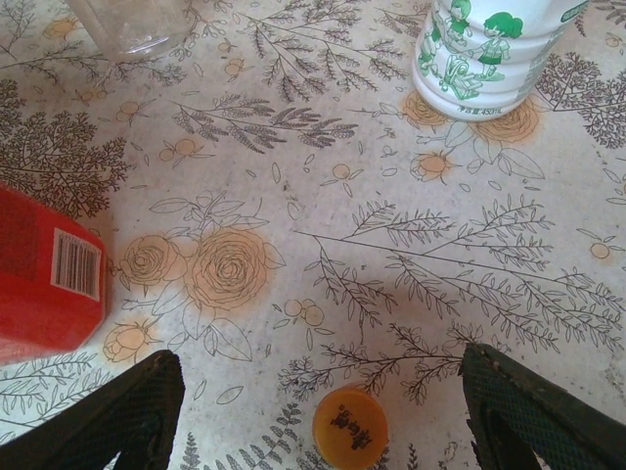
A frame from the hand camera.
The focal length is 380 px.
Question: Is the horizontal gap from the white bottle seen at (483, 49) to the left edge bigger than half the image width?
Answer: yes

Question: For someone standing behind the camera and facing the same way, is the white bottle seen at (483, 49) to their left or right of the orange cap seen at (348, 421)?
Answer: right

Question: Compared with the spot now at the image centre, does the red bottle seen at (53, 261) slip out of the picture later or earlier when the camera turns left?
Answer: later

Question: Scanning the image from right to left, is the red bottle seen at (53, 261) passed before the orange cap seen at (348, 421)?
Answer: no

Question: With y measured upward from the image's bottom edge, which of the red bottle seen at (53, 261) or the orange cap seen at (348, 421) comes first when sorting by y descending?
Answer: the red bottle

